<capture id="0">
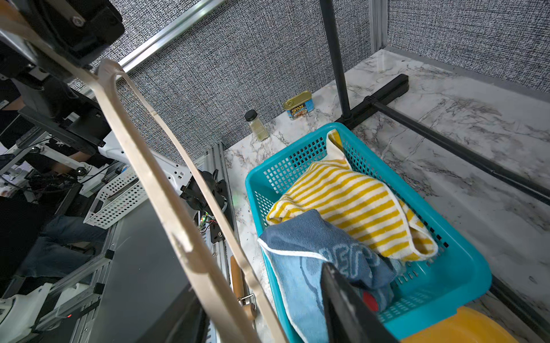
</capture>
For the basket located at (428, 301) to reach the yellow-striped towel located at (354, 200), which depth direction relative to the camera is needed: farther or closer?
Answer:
Farther.
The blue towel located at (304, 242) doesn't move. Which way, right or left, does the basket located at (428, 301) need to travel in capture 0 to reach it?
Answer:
Left.
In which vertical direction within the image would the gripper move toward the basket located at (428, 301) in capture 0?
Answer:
Down.
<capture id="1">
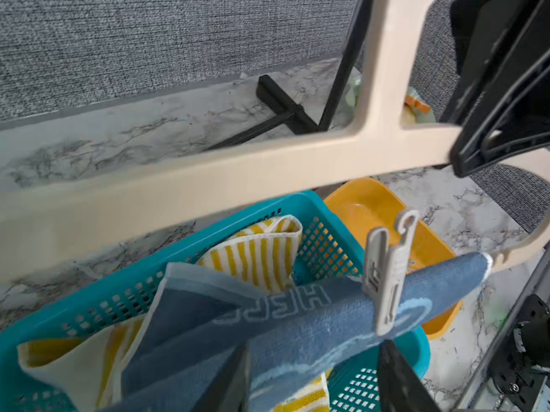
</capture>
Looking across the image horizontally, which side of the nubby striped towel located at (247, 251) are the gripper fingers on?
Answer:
Right.
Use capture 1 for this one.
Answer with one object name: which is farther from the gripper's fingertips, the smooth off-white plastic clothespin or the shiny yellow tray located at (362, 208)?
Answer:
The shiny yellow tray.
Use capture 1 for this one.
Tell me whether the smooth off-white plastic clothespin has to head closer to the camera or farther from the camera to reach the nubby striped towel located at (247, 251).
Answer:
Farther.
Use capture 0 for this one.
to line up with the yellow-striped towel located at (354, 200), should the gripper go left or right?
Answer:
Right.
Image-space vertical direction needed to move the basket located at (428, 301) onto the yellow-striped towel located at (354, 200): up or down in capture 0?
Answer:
Up.
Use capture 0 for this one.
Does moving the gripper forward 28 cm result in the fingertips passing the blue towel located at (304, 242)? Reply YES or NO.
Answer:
YES.
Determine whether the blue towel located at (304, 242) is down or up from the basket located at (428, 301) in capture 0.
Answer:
Up.
